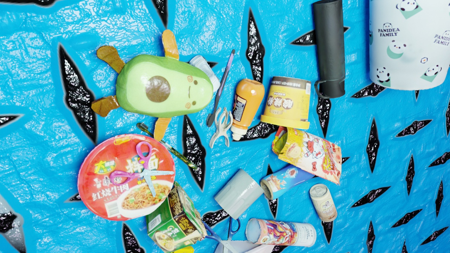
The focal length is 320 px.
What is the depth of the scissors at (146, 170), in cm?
65.0
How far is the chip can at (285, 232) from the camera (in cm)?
93.9
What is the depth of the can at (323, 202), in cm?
99.0
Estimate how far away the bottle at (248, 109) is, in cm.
76.6
